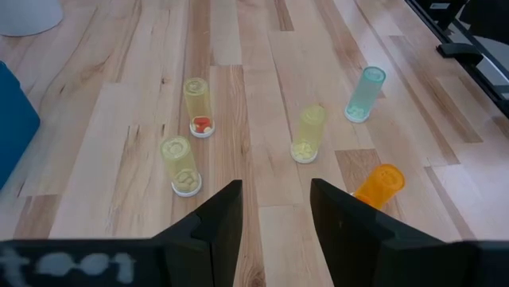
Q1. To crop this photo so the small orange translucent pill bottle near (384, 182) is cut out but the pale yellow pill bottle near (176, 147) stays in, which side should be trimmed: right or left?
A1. right

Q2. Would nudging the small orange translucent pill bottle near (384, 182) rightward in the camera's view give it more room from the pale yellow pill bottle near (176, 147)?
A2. yes

